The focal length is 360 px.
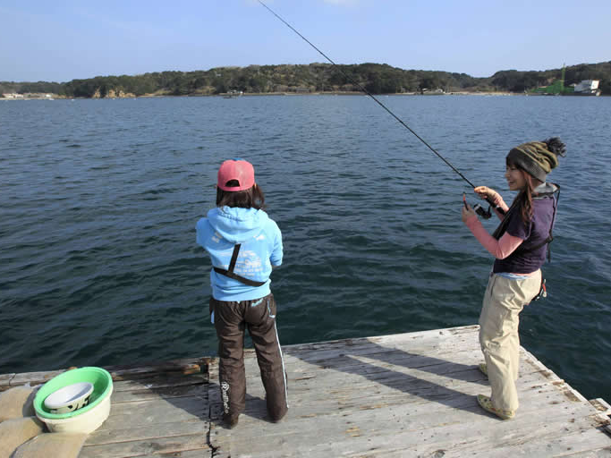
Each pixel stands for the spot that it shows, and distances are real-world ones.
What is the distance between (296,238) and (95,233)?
545cm

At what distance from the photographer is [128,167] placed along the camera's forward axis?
17.6m

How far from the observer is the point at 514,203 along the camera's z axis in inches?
111

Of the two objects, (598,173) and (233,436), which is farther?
(598,173)

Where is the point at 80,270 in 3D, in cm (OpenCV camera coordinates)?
(-494, 91, 790)

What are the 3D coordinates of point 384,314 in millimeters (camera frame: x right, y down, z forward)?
(1417, 1539, 6544)

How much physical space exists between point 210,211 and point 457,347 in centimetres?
323

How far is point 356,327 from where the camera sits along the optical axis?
20.3 ft

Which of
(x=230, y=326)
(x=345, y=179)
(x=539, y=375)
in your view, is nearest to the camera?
(x=230, y=326)

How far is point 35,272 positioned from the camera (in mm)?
7854

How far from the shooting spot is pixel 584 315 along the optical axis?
6.46 meters

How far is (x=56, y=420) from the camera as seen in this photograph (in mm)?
2776

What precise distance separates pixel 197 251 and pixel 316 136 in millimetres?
21271

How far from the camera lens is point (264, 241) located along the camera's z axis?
2818 mm

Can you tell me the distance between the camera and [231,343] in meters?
2.91

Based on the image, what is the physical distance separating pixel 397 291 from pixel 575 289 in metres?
3.52

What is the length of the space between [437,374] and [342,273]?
412cm

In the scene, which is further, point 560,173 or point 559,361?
point 560,173

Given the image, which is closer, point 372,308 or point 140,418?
point 140,418

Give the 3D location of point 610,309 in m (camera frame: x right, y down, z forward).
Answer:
(5.50, 1.44, 6.58)

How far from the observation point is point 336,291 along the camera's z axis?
7197 millimetres

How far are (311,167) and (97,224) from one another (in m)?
10.1

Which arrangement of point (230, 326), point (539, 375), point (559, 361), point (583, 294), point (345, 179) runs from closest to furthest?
point (230, 326) → point (539, 375) → point (559, 361) → point (583, 294) → point (345, 179)
